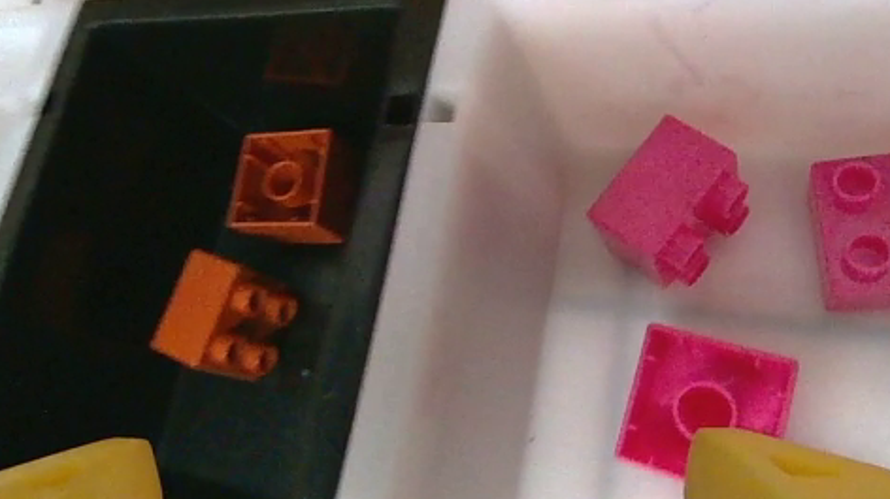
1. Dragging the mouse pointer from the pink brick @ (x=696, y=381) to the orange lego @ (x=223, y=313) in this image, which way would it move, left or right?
Left.
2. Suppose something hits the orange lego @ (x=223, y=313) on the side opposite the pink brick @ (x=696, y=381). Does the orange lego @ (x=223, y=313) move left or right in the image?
Right.
